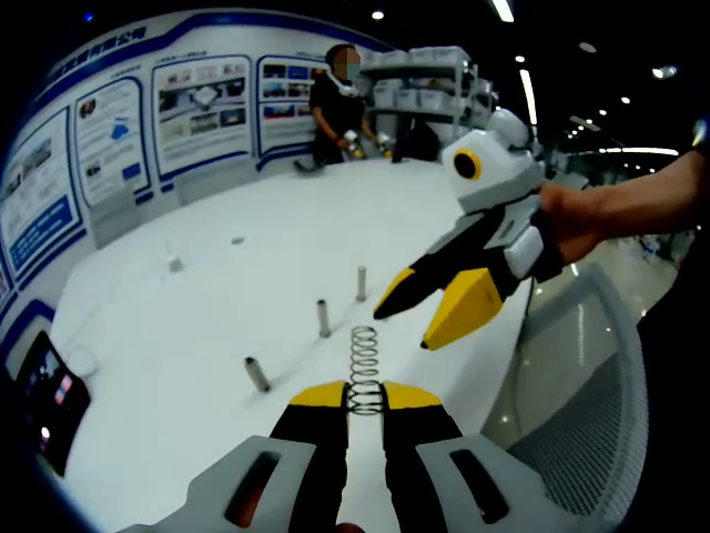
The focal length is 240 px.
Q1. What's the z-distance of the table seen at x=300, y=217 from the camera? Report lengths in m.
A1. Around 0.639 m

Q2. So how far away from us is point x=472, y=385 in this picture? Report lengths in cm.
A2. Around 23.7 cm

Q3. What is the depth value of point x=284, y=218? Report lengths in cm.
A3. Around 63.1 cm

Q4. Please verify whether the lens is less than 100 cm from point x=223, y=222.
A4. Yes

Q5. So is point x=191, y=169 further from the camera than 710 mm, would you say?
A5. Yes

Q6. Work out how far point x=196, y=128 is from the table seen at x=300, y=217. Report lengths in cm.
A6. Around 178.1 cm

